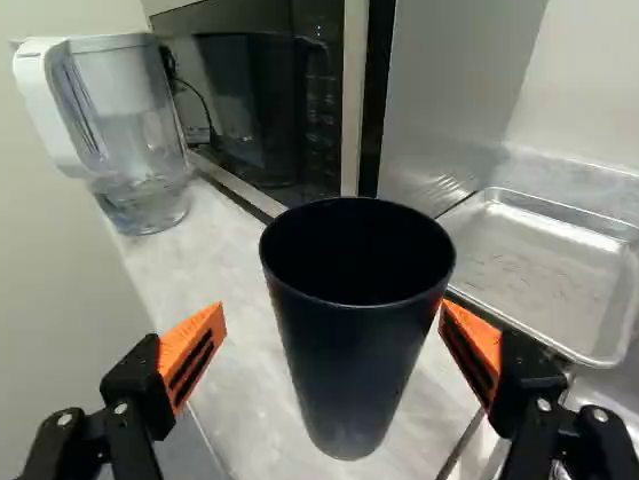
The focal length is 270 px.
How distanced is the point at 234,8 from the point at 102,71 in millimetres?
161

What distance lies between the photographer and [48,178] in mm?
571

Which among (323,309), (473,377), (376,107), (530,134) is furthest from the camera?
(530,134)

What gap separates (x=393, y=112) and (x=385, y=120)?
0.011 metres

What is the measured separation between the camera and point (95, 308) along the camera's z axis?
72.3 cm

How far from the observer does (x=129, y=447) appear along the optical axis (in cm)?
9.1

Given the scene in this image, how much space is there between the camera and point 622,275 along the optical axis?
31.4 cm

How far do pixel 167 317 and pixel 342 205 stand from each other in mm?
250

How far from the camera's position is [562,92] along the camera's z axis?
41.6 cm

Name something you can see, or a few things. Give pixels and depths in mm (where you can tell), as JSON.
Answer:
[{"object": "tabletop", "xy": [251, 419], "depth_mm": 210}, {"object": "microwave", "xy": [253, 104]}, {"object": "tray", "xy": [549, 265], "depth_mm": 348}]

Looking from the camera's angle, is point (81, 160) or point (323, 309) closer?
point (323, 309)

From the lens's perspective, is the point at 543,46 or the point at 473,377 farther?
the point at 543,46

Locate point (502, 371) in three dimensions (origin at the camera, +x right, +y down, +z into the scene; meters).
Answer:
(0.077, 0.056, 0.109)

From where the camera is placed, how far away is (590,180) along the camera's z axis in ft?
1.344

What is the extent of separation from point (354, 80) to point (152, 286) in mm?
323

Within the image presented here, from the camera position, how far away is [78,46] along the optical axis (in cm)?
28.0

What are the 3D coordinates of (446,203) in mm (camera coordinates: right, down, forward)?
(191, -55, 402)

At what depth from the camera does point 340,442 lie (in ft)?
0.537
